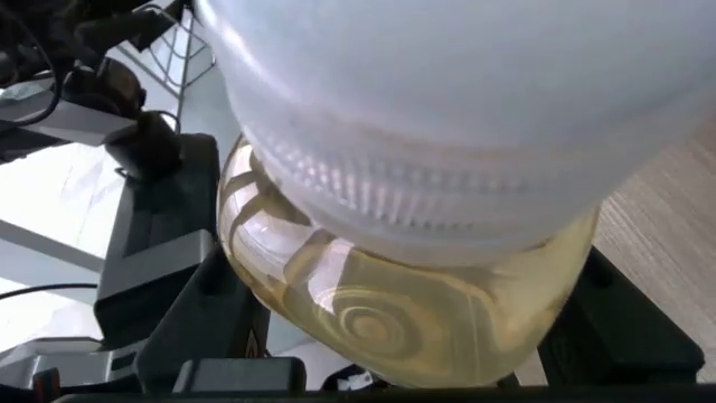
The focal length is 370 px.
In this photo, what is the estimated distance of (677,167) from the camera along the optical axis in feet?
1.004

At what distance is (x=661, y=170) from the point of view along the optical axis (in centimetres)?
31.0

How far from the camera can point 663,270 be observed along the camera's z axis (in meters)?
0.272

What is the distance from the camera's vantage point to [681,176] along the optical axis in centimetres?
30.1

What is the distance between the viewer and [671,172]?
1.005 feet

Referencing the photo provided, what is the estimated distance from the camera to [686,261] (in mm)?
269

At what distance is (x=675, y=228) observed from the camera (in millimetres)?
283
